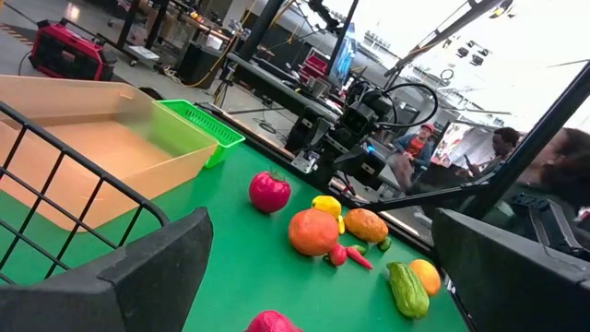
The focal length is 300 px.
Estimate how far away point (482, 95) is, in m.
3.938
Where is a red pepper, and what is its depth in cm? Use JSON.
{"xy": [353, 253], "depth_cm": 53.8}
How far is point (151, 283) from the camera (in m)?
0.070
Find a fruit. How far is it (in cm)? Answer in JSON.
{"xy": [312, 226], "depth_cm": 43.9}
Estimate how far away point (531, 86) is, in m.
3.691
